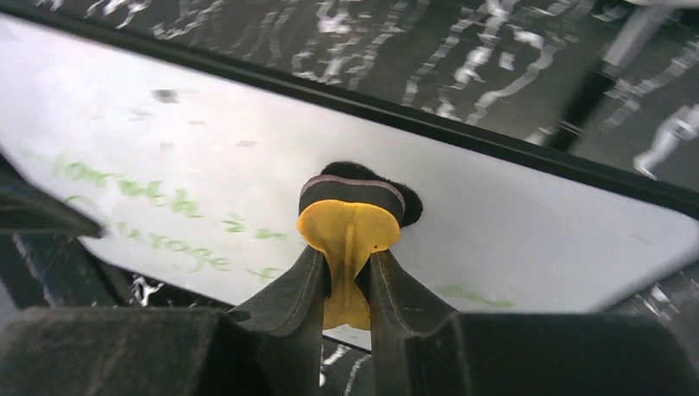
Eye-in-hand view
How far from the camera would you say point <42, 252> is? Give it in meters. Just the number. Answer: 0.420
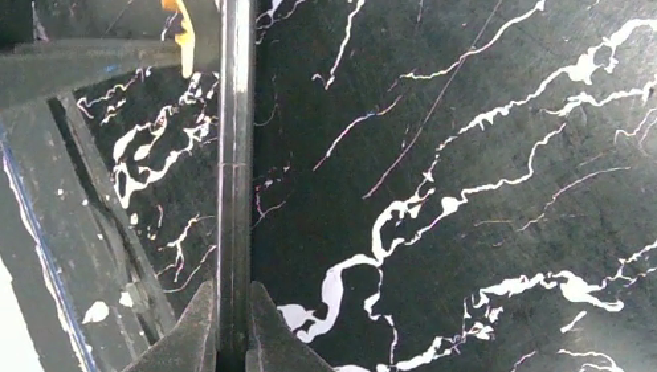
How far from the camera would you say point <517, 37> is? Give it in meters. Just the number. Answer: 0.237
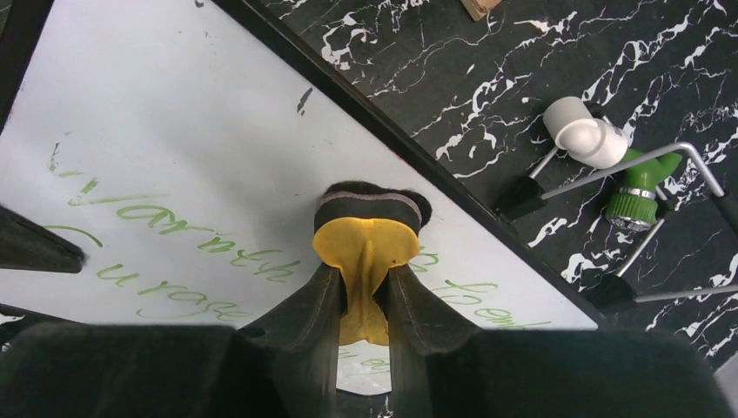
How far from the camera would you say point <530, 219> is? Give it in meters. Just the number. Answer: 0.353
